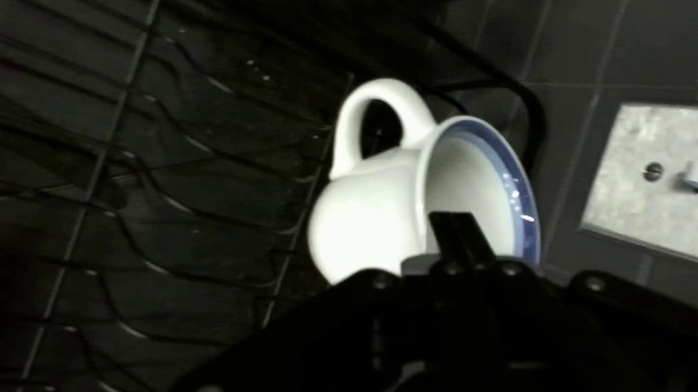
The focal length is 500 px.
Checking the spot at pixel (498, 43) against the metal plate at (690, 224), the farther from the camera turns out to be the spot at pixel (498, 43).
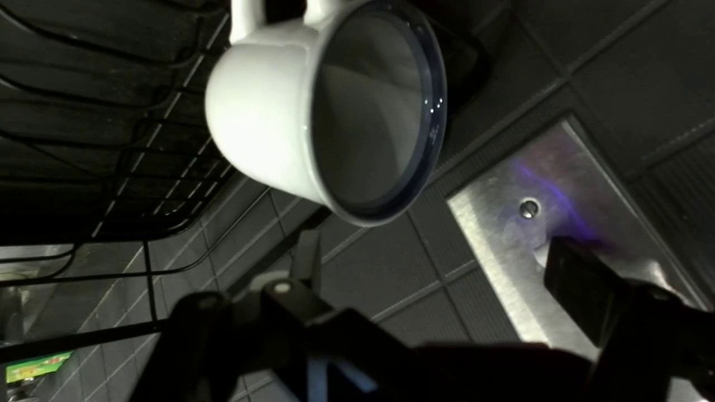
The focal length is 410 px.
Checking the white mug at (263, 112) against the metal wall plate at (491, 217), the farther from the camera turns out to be the metal wall plate.
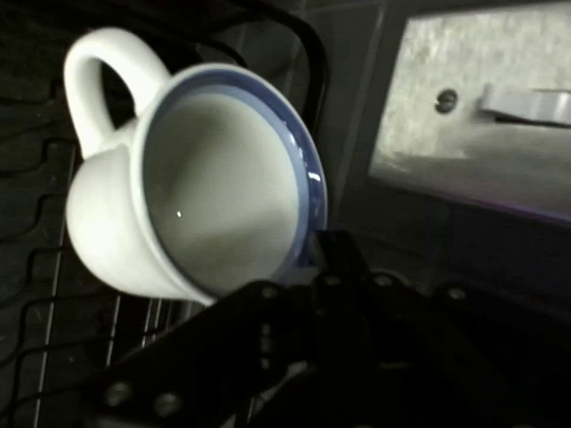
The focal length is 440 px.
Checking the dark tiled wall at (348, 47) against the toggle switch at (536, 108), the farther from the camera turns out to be the dark tiled wall.
